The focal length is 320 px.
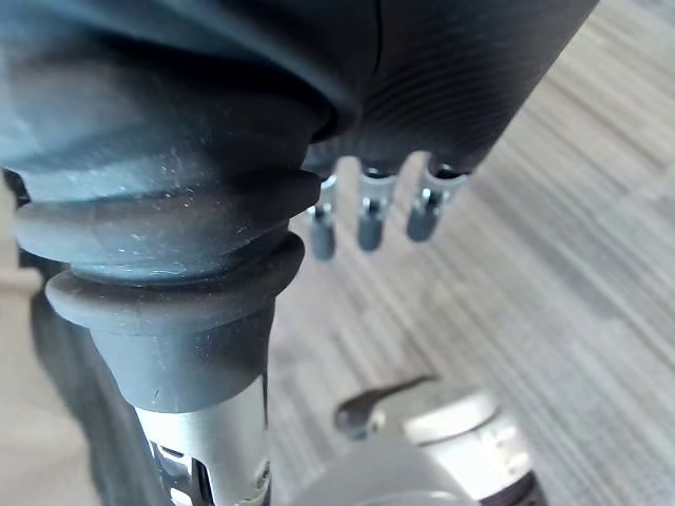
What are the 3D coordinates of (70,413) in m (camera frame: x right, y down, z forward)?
(-0.374, 0.215, 0.460)

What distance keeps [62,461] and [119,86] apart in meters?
0.55

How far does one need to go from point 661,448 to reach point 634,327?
160 mm

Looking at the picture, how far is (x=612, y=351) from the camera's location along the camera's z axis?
44.9cm

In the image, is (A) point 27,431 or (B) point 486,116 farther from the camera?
(A) point 27,431

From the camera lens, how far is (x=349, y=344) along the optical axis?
1.811 feet

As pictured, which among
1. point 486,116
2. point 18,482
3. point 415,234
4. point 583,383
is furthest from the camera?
point 583,383

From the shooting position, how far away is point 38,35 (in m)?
0.04

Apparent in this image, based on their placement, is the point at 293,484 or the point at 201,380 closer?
the point at 201,380

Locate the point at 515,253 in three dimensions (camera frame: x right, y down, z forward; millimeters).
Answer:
(303, -20, 517)

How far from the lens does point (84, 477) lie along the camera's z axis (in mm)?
420

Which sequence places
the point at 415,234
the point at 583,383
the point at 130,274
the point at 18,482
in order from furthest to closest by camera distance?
1. the point at 583,383
2. the point at 18,482
3. the point at 415,234
4. the point at 130,274

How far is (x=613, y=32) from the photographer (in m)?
0.56

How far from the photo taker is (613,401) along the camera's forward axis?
0.43m

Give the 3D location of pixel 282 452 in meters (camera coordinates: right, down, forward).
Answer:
(-0.078, 0.315, 0.537)

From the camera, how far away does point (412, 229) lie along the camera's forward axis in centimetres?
19.9

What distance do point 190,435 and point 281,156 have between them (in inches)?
3.17

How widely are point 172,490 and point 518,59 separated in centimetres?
16.2

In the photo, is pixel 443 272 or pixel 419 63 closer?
pixel 419 63

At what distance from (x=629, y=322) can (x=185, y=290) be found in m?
0.61

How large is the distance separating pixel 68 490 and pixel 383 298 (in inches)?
19.77

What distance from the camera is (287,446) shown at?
537 millimetres

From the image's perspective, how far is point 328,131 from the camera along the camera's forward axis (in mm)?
74
